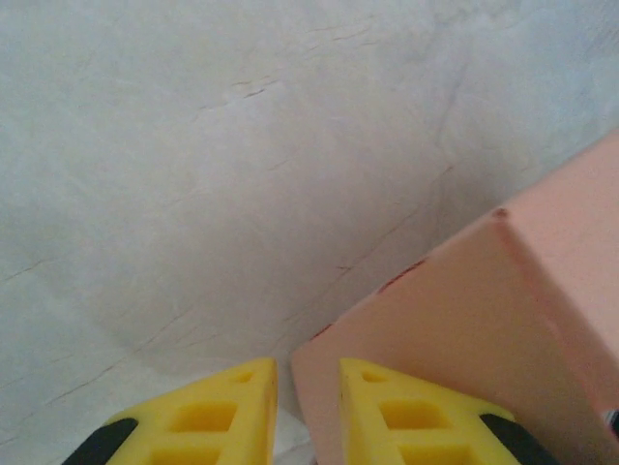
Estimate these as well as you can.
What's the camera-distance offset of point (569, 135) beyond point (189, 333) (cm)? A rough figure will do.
21 cm
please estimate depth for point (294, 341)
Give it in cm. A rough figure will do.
15 cm
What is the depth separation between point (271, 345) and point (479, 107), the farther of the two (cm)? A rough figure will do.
10 cm
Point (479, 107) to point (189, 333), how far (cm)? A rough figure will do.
22 cm
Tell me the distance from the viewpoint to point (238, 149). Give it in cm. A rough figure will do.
13 cm
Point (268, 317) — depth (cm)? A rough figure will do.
14 cm
